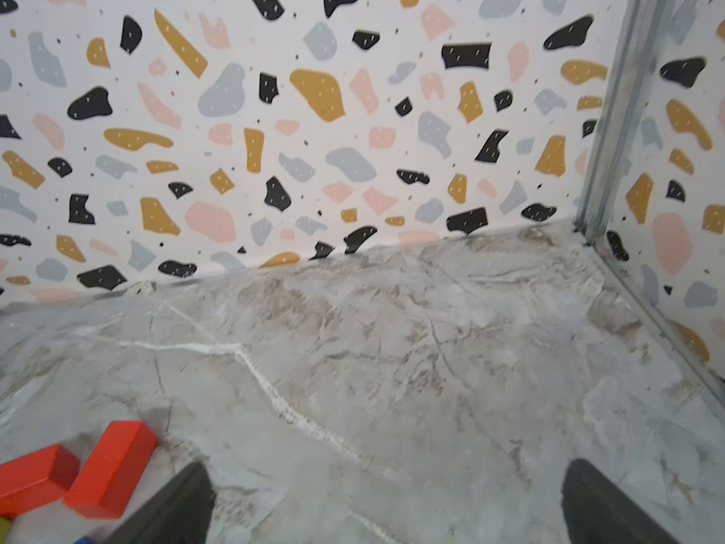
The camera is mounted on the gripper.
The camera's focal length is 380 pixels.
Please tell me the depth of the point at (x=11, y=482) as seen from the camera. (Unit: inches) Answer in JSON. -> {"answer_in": 12.5}
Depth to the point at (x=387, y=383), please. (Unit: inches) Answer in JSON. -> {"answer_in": 13.8}
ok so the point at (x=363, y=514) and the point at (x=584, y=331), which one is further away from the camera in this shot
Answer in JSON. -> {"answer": "point at (x=584, y=331)"}
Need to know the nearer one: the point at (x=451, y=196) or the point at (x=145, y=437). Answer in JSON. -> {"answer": "point at (x=145, y=437)"}
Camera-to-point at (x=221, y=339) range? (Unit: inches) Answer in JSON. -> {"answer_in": 16.6}
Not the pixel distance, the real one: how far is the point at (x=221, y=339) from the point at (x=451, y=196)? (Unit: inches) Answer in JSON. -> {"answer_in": 12.5}
